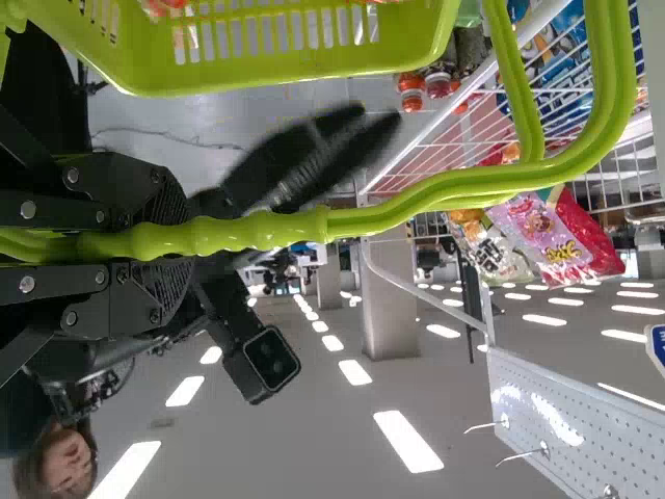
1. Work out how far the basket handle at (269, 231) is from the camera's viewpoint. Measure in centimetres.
13.7 cm
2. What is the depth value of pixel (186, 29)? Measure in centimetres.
31.7 cm
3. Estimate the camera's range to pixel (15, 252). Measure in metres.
0.122 m
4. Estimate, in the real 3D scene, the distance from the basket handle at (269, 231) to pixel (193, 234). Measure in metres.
0.025 m
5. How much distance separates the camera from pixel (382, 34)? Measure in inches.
12.8 in
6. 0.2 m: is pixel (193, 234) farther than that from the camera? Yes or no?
no
